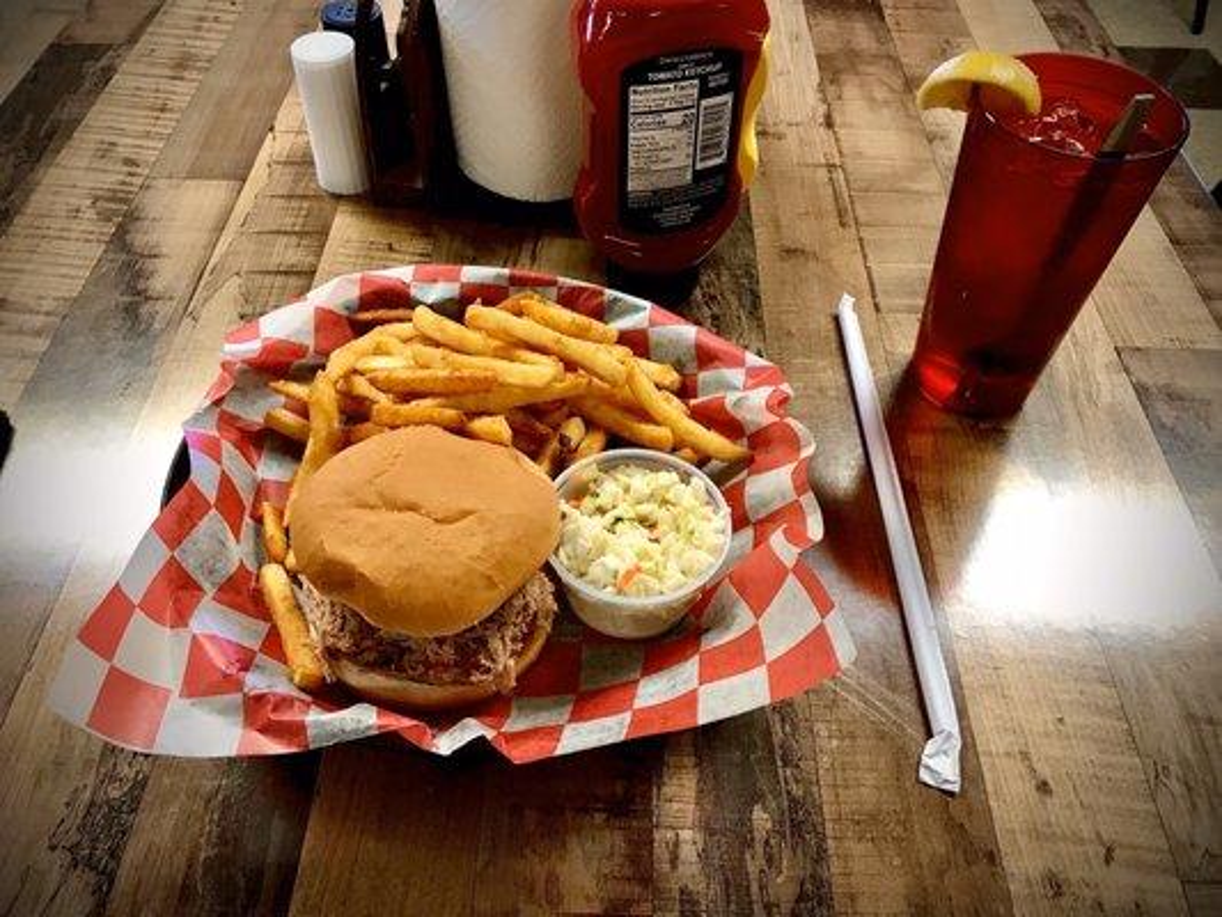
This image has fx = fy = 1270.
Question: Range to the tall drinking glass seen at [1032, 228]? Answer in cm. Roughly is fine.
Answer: 53 centimeters

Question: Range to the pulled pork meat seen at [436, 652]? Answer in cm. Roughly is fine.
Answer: 48 centimeters

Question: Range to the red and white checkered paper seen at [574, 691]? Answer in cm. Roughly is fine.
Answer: 51 centimeters

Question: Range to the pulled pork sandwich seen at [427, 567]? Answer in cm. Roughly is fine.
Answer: 47 centimeters

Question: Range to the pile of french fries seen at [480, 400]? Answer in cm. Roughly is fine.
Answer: 55 centimeters

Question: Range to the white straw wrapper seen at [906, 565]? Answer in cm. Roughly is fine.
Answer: 53 centimeters

